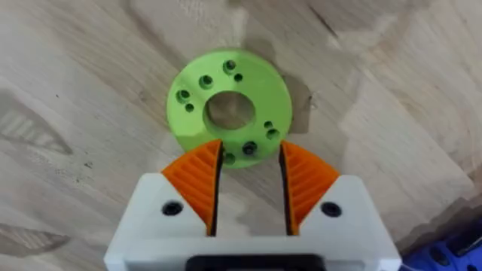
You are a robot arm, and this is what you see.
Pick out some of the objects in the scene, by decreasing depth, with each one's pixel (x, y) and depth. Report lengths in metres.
1. black screw: [249, 148]; 0.203 m
2. green plastic disc: [248, 74]; 0.180 m
3. black screw: [331, 209]; 0.113 m
4. black screw: [171, 208]; 0.112 m

